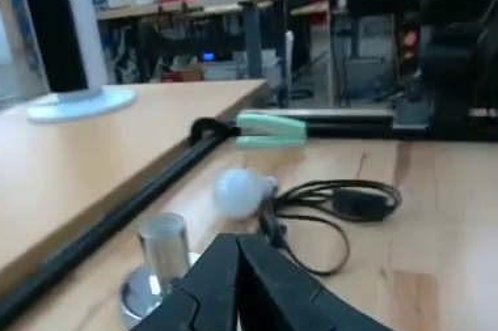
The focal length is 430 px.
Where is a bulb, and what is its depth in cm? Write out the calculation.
Location: (241, 189)
Edge pixels: (214, 186), (262, 202)
Span in pixels = sqrt((262 - 214)^2 + (202 - 186)^2) = 51 px
Physical span: about 5.8 cm
Depth = focal length * physical span / span in pixels = 430 * 5.8 / 51 = 48.9 cm
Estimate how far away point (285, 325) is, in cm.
6.6
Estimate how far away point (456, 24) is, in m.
0.556
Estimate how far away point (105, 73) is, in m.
1.155
